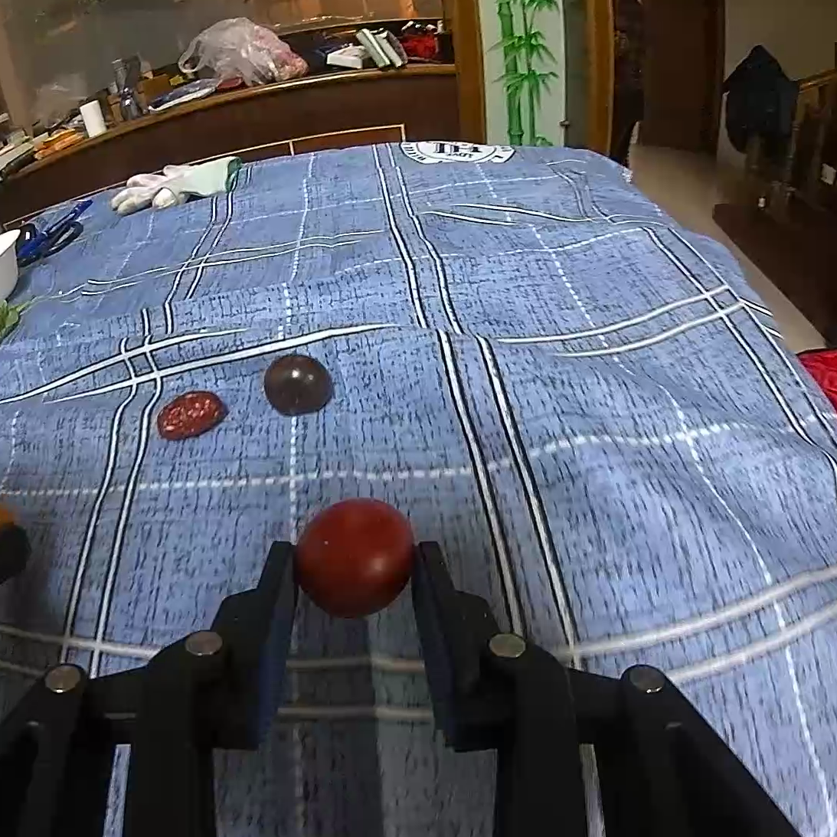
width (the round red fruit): 2.8 centimeters
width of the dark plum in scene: 2.8 centimeters
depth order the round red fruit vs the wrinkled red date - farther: the wrinkled red date
